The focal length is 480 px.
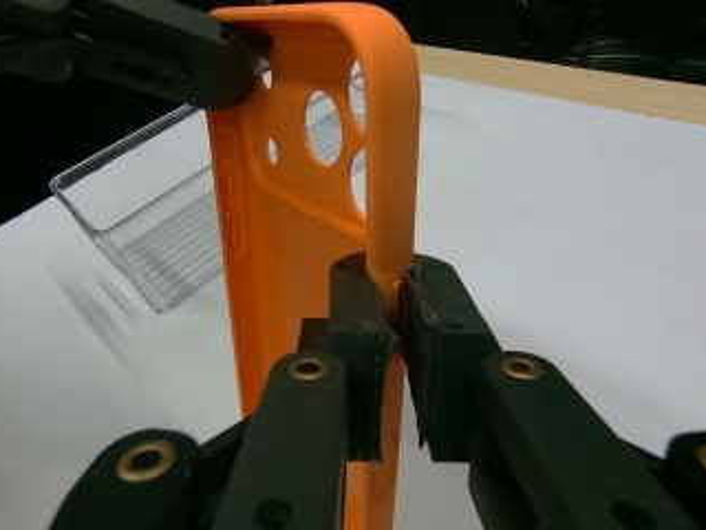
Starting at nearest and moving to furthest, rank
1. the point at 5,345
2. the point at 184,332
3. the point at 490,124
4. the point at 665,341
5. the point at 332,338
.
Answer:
the point at 332,338, the point at 665,341, the point at 184,332, the point at 5,345, the point at 490,124

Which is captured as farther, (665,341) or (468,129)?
(468,129)

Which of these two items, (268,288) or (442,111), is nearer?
(268,288)

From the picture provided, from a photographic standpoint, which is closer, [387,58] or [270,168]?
[387,58]

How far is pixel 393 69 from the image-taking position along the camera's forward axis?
7.5cm

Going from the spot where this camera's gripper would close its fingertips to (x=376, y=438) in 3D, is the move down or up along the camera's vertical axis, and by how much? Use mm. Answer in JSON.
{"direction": "down", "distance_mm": 21}

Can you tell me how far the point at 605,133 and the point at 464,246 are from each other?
155mm

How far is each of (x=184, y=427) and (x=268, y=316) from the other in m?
0.126

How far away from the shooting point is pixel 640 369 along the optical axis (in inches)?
8.81

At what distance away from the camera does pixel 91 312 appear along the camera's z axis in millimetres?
329

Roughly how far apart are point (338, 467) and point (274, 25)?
0.100m

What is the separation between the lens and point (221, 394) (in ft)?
0.853

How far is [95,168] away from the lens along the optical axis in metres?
0.335

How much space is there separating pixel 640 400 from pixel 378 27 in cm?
21.1

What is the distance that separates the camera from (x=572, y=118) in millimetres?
379

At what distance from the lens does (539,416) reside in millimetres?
58

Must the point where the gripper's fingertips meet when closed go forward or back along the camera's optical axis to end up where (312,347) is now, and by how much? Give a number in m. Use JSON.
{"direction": "back", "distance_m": 0.030}

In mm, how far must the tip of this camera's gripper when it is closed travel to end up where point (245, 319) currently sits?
69

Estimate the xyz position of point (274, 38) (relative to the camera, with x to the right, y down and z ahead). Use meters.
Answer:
(-0.019, -0.056, 0.118)

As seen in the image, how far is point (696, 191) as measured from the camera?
0.296m

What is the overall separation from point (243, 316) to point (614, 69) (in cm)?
180.1

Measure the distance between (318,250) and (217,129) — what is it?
47 millimetres

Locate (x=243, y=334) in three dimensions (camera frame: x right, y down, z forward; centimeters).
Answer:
(-3.8, 2.4, 16.7)

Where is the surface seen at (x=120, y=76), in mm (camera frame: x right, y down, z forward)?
(-56, -45, 114)

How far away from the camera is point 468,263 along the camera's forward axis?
29.2 centimetres

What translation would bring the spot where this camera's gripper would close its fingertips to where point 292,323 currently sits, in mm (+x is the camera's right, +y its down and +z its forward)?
(-27, 12, 38)

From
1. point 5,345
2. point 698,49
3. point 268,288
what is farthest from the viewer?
point 698,49
